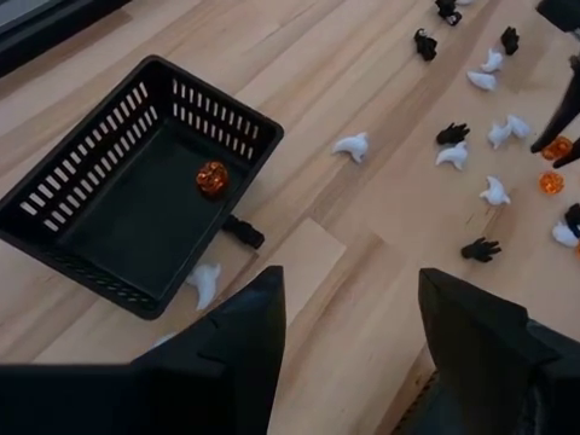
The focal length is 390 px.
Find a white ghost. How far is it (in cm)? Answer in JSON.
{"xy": [354, 144], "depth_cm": 34.6}
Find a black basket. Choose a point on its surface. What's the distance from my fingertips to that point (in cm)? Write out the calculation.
Where the fingertips would meet: at (362, 289), depth ≈ 11.0 cm
Black basket: at (108, 213), depth ≈ 28.5 cm
Forward = object depth - fingertip depth = 28.5 - 11.0 = 17.5 cm
Right of the fingertips ≈ -17.0 cm
Down from the fingertips ≈ -2.5 cm
Distance = √(forward² + right² + down²) = √(17.5² + (-17.0)² + (-2.5)²) = 24.5 cm
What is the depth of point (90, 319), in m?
0.259
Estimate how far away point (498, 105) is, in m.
0.419
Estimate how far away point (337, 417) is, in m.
0.273
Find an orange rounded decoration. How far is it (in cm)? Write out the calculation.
Pixel: (212, 174)
Edges: (200, 191), (224, 167)
Size in the image = √((224 - 200)² + (191 - 167)²) = 34 px
Real size ≈ 2.6 cm
Distance = focal length · real size / size in the image = 390 · 2.6 / 34 = 29.8 cm
